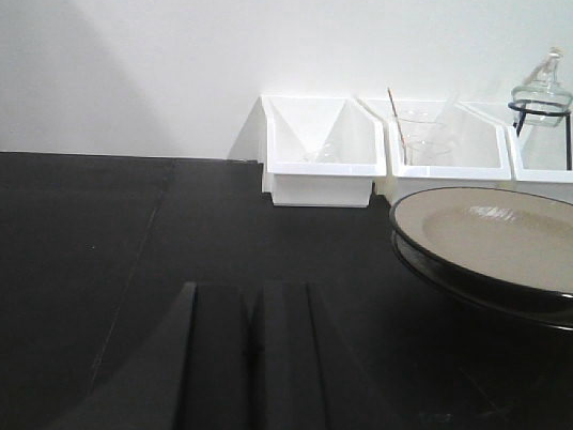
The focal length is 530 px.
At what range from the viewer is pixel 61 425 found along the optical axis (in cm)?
6.9

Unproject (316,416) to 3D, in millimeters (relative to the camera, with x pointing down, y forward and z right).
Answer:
(28, 78, 4)

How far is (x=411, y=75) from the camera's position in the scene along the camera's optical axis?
0.870m

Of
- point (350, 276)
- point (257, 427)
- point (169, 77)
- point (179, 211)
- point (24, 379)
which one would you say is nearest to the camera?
point (257, 427)

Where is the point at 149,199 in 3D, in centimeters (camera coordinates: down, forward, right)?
(-2.1, 70.4, -18.5)

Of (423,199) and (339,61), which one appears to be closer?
(423,199)

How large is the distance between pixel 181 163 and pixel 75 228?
27.7cm

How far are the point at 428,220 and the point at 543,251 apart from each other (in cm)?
10.4

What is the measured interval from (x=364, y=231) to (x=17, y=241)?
0.398 meters

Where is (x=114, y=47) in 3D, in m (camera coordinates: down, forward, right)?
(-0.264, 0.809, -0.270)

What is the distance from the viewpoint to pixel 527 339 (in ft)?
1.548

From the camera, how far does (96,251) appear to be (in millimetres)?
561

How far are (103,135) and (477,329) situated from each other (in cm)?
65.0

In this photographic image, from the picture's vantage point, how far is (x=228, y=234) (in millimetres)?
620

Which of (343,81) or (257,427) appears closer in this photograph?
(257,427)

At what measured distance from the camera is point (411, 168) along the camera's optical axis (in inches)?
27.20

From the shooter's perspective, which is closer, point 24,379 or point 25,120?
point 24,379

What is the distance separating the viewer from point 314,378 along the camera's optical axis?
86 millimetres

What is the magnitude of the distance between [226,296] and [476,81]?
873mm

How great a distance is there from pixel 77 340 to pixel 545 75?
0.695m

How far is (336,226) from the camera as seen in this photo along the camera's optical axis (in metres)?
0.662

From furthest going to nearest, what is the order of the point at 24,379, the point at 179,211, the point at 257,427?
the point at 179,211
the point at 24,379
the point at 257,427

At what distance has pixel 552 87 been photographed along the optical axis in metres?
0.759
